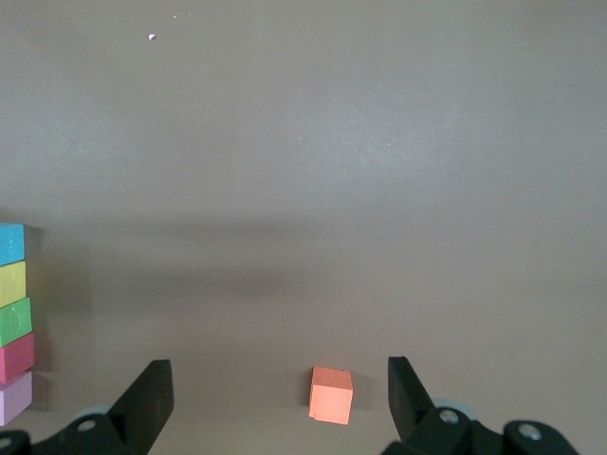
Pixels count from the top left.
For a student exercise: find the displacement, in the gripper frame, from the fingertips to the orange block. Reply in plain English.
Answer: 2.2 in right, 9.3 in down and 14.8 in forward to reach the orange block.
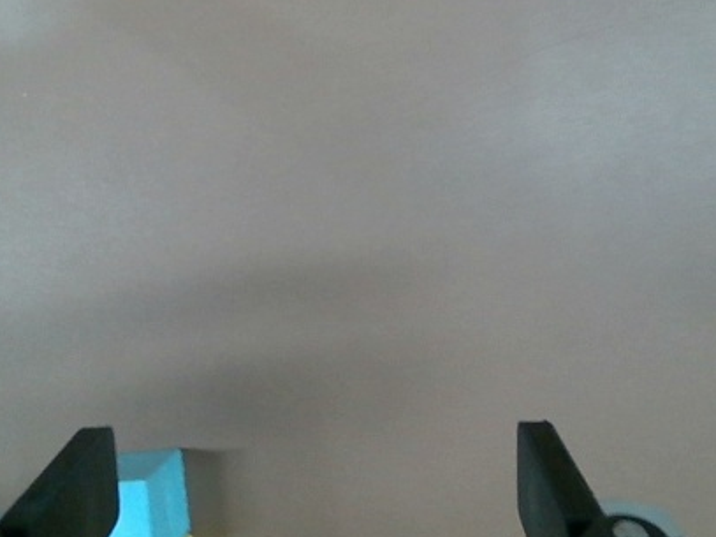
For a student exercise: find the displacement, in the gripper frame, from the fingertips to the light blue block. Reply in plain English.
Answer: 4.8 in left, 7.5 in down and 9.8 in forward to reach the light blue block.
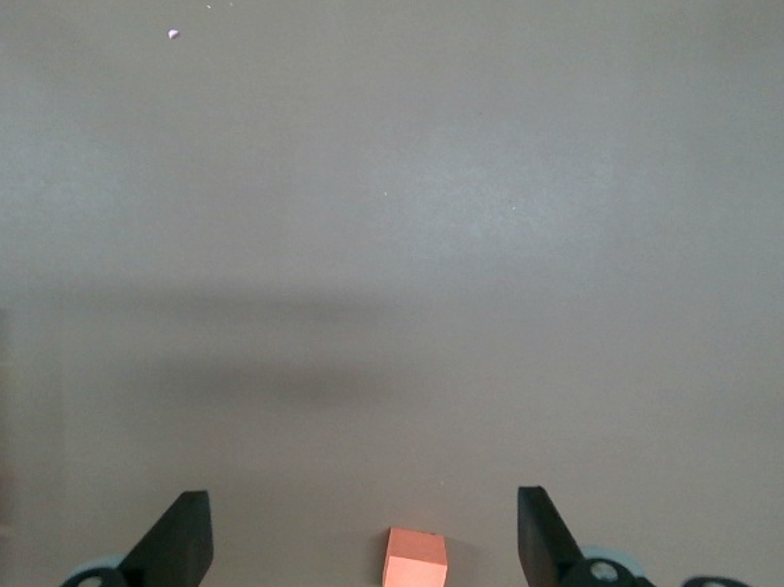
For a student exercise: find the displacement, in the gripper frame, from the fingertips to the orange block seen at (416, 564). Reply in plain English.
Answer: 1.2 in right, 10.0 in down and 13.8 in forward to reach the orange block seen at (416, 564).
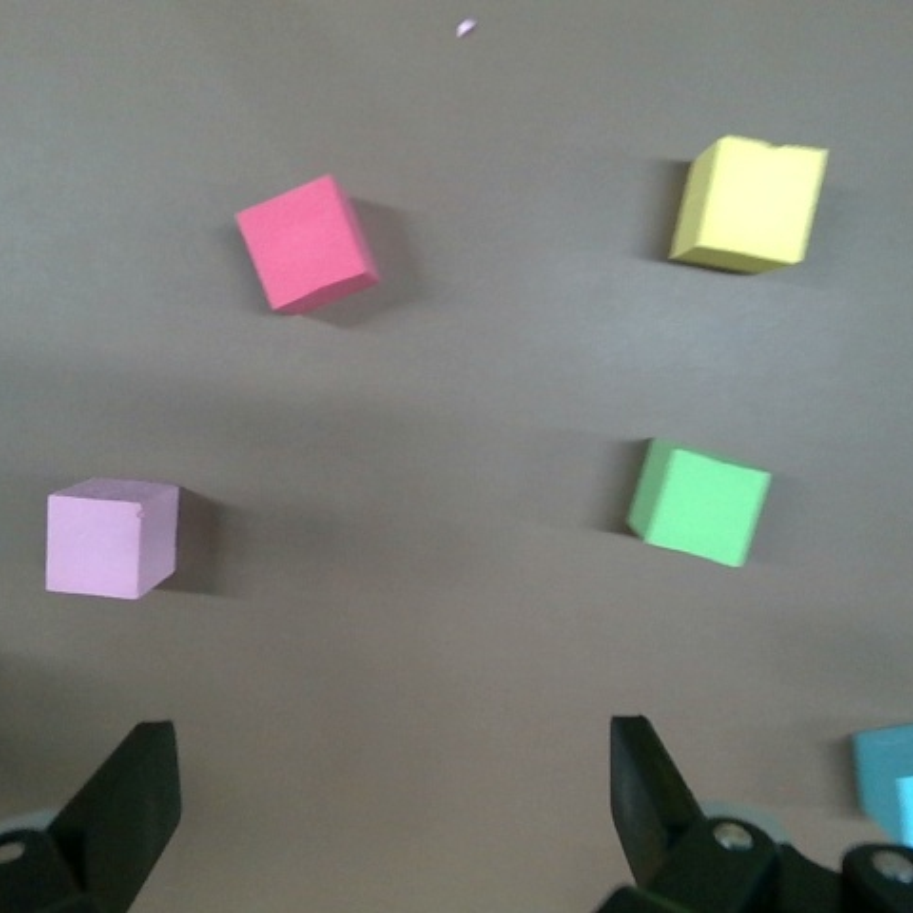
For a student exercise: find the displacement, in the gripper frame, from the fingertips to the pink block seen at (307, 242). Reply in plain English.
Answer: 2.6 in left, 6.0 in up and 11.0 in forward to reach the pink block seen at (307, 242).
